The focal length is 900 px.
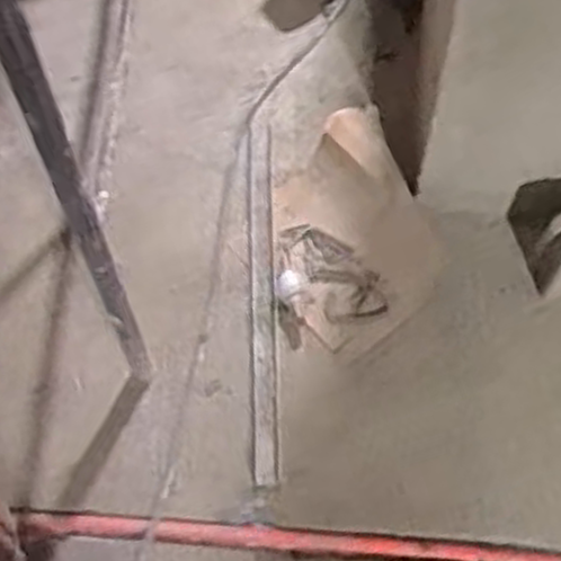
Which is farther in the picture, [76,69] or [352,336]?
[76,69]

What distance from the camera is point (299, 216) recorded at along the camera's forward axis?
6.104 ft

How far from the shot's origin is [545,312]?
5.580 feet

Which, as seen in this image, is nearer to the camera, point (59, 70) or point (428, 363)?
point (428, 363)

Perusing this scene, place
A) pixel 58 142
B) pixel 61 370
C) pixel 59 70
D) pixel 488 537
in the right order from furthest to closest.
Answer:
pixel 59 70 > pixel 61 370 > pixel 488 537 > pixel 58 142

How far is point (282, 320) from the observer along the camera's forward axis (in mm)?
1749

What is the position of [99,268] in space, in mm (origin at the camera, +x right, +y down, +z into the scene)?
(-259, -17, 1282)

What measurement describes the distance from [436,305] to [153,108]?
2.450 ft

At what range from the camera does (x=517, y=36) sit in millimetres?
1462

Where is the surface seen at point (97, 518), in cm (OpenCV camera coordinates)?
(-32.9, 42.8, 159.3)

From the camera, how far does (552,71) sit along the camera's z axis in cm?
153.0

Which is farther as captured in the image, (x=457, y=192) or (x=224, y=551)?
(x=457, y=192)

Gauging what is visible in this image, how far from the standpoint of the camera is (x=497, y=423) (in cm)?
163.7

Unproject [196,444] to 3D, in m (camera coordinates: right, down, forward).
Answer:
(-0.154, 0.301, 1.637)

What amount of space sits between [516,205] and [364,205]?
29.9 cm

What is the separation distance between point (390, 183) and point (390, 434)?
0.515 meters

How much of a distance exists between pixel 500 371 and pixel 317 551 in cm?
47.5

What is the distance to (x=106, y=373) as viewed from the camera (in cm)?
170.2

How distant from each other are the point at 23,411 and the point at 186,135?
679 mm

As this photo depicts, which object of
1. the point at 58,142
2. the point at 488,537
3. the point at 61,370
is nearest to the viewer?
the point at 58,142

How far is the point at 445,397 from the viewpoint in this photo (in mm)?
1666

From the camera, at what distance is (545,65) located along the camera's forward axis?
1.517 meters

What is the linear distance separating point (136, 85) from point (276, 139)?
338 mm
